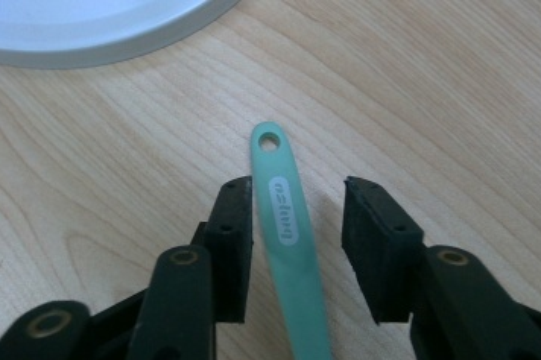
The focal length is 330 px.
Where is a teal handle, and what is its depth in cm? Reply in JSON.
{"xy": [284, 217], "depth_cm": 12.0}
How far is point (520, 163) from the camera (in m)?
0.131
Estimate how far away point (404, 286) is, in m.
0.072
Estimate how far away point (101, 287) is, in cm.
11.9
